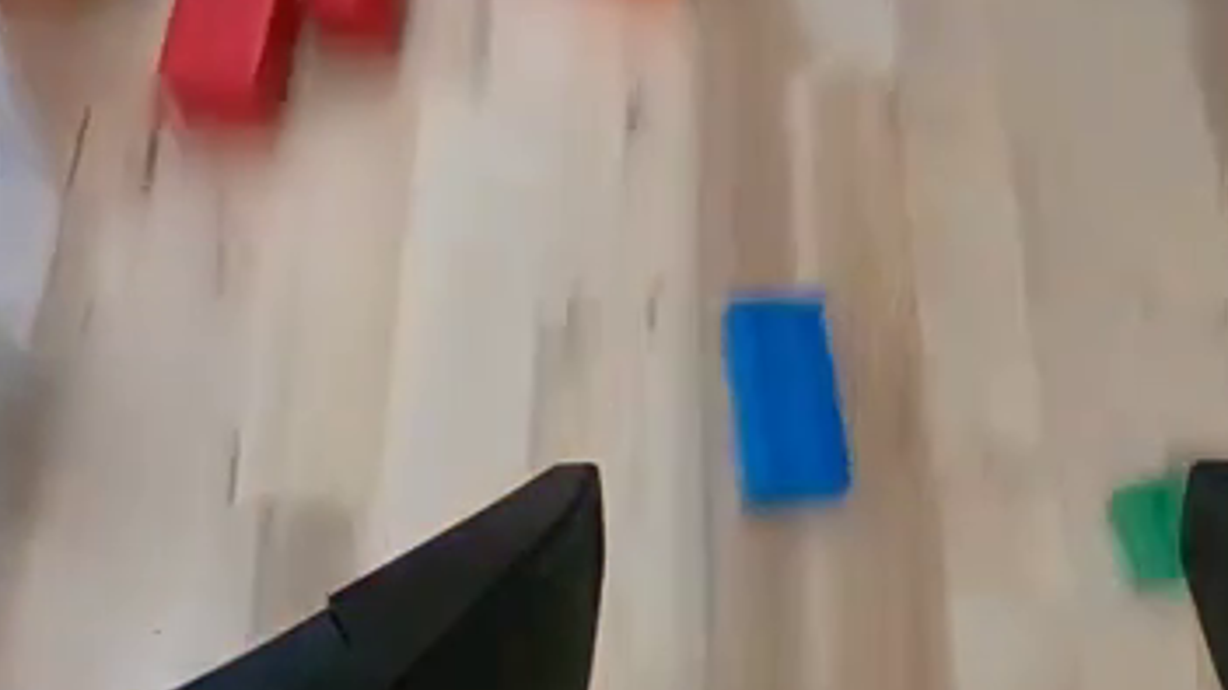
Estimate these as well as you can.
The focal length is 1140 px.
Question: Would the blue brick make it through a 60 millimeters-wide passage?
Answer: yes

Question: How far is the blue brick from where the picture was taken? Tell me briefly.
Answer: That's 355 millimeters.

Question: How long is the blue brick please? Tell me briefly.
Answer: It comes to about 69 millimeters.

